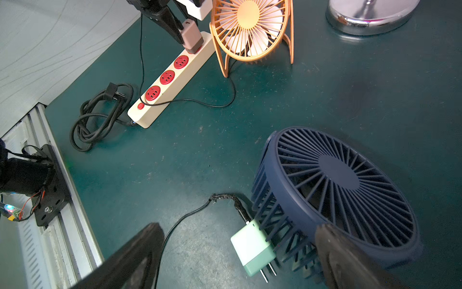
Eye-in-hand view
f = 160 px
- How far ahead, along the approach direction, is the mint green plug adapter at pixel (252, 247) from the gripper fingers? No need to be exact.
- Roughly 6 centimetres.
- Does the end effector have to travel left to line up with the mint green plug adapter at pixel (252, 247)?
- No
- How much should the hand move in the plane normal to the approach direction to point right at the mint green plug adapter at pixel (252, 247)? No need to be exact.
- Right: 2 centimetres, down: 11 centimetres.
